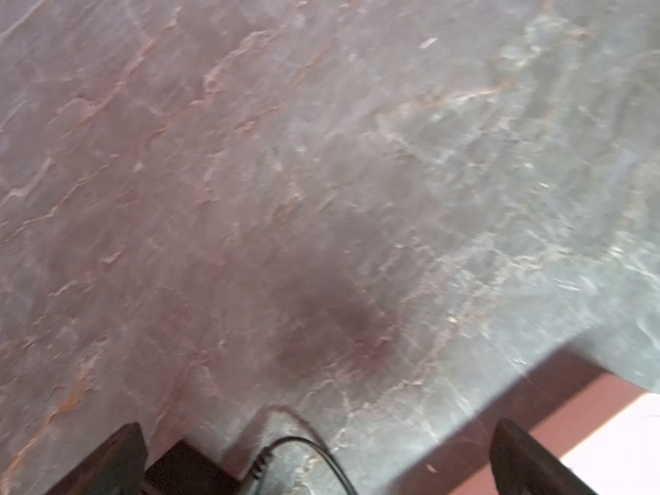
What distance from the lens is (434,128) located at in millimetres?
146

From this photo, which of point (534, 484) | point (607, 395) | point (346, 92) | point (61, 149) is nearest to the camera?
point (534, 484)

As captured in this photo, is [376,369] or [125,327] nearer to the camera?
[376,369]

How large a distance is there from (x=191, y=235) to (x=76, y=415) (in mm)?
100

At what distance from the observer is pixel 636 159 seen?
13.3 centimetres

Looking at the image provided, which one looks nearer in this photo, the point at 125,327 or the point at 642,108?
the point at 642,108

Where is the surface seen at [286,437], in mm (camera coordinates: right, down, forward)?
(-19, 75, 149)

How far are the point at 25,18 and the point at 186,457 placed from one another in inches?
9.13

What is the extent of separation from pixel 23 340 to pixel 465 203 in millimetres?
222

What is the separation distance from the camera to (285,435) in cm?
14.9

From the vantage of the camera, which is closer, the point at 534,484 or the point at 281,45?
the point at 534,484

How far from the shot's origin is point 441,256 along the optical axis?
5.61 inches

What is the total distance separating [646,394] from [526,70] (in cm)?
11.3

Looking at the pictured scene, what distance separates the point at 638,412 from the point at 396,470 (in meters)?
0.082

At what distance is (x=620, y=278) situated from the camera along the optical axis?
0.132 meters

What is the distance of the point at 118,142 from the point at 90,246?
0.051 m

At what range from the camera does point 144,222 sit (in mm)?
166

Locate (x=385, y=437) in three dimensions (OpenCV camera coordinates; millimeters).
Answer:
(22, 71, 143)

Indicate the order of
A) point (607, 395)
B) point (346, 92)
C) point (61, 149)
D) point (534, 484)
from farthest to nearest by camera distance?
point (61, 149), point (346, 92), point (607, 395), point (534, 484)

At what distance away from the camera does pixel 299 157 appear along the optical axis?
0.155 meters

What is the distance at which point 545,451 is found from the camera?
3.22 inches

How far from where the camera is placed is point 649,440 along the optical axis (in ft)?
0.357

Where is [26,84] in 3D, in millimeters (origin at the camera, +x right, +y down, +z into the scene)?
(-166, -83, 183)
